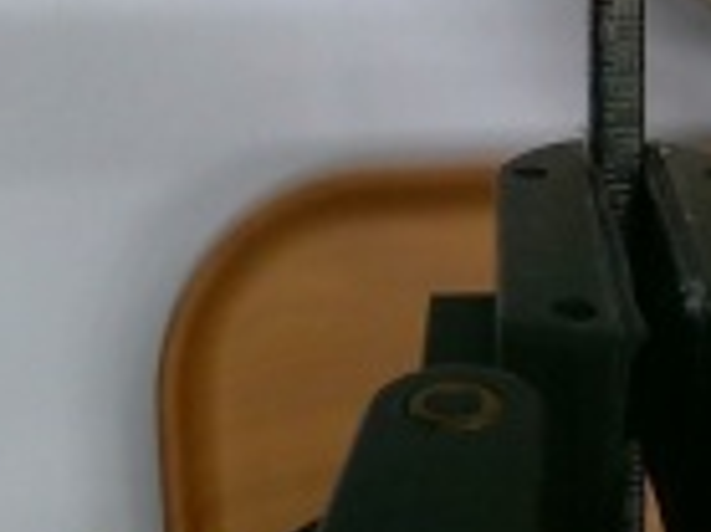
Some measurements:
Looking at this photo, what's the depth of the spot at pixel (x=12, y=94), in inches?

Estimated at 6.9 in.

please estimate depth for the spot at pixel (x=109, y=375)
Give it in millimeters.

About 175 mm from the camera.

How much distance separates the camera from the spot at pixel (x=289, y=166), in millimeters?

It's roughly 184 mm from the lens.

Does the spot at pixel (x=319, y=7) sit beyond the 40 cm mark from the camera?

No.

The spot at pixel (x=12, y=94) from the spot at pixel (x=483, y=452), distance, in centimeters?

It comes to 12.8 cm.

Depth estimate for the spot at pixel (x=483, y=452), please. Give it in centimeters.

The spot at pixel (x=483, y=452) sits about 6.7 cm away.

